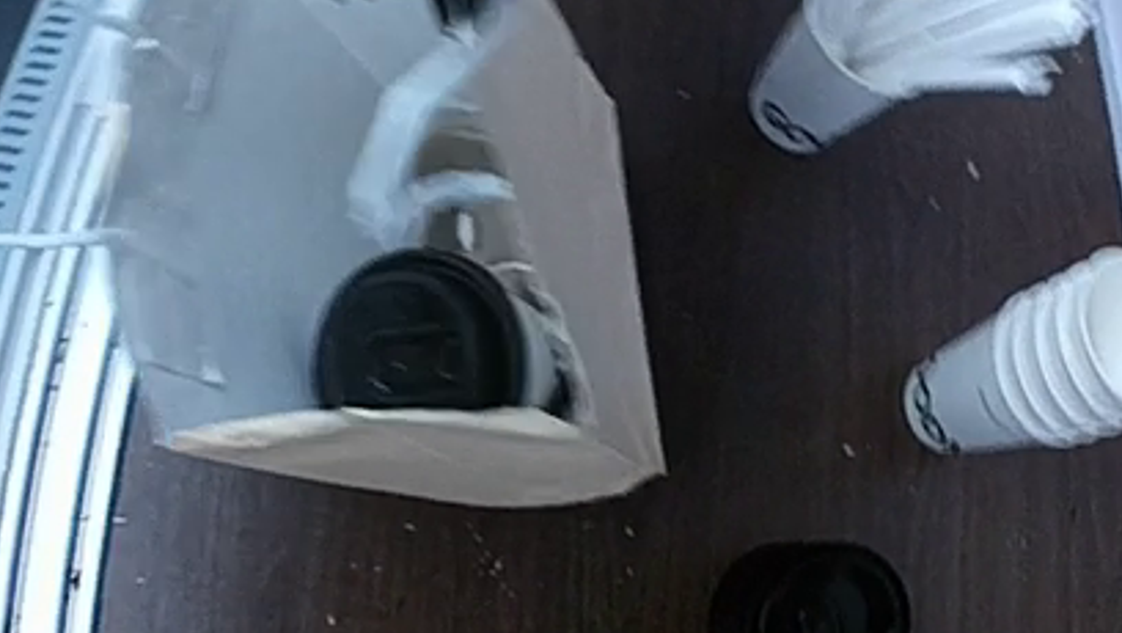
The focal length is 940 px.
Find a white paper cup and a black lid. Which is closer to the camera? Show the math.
White paper cup: at (804, 100), depth ≈ 56.4 cm
Black lid: at (419, 334), depth ≈ 33.7 cm
Depths: 33.7 < 56.4
Closer to the camera: black lid
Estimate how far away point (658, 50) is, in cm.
60.9
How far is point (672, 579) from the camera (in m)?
0.501
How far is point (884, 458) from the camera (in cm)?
57.5
